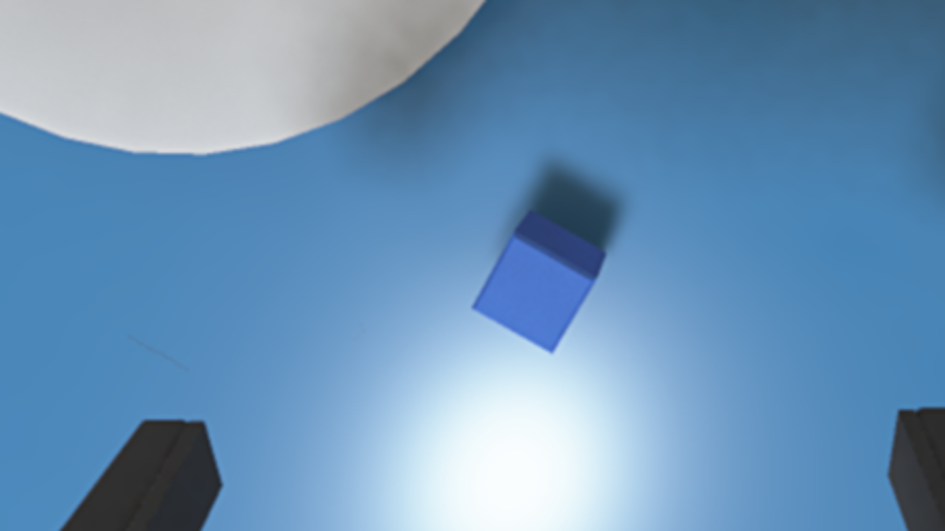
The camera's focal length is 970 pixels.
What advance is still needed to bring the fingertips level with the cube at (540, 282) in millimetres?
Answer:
43
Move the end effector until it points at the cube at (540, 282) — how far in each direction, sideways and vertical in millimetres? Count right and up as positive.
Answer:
(-4, 2)
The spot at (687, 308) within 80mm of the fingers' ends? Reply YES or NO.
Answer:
YES
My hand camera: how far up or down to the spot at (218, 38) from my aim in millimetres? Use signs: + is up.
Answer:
40
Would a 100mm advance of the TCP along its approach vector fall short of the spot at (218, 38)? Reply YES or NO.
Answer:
NO
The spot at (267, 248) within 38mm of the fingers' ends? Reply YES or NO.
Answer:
NO
